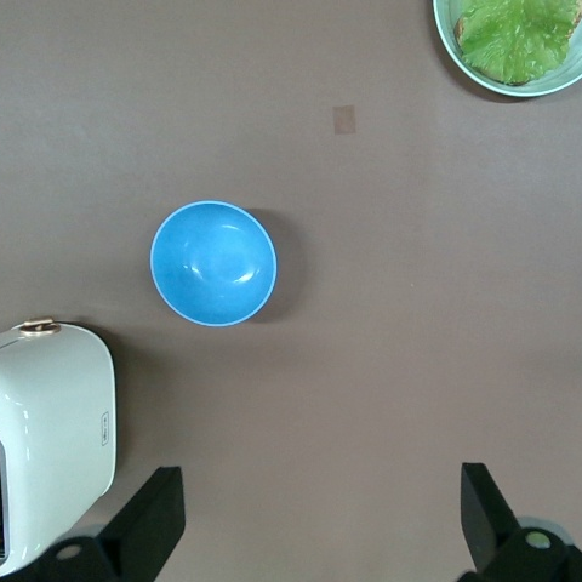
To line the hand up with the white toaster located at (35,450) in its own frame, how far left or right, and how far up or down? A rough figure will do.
Left by 11 in and down by 4 in.

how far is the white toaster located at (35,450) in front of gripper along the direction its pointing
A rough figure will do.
10 in.

